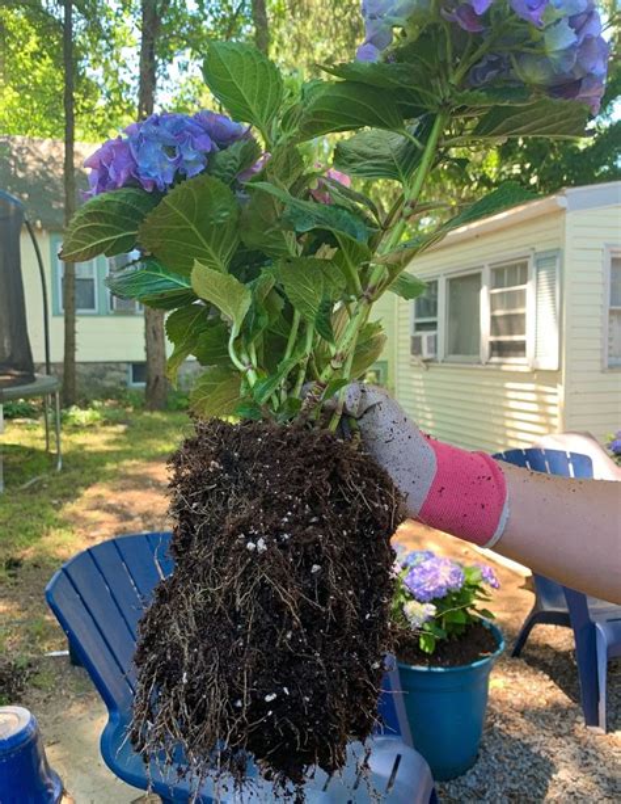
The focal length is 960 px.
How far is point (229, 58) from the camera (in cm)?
78.4
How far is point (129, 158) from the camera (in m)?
0.816
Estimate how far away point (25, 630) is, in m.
1.879
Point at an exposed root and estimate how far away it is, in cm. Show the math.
Position in the image: (267, 605)
Edges: (236, 778), (299, 426)
Span in pixels = √((299 − 236)² + (778 − 426)²) = 358 px
Physical span ≈ 27.0 cm
Distance = focal length × physical span ÷ span in pixels = 960 × 27.0 ÷ 358 = 72.4 cm
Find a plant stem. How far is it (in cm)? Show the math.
Position in the image: (379, 272)
Edges: (332, 424), (447, 114)
Span in pixels = √((447 − 332)² + (424 − 114)²) = 331 px
Physical span ≈ 27.1 cm
Distance = focal length × physical span ÷ span in pixels = 960 × 27.1 ÷ 331 = 78.6 cm
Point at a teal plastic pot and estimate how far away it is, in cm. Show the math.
Position in the image: (448, 710)
Edges: (434, 778), (486, 622)
Span in pixels = √((486 − 434)² + (778 − 622)²) = 164 px
Physical span ≈ 24.1 cm
Distance = focal length × physical span ÷ span in pixels = 960 × 24.1 ÷ 164 = 141.1 cm
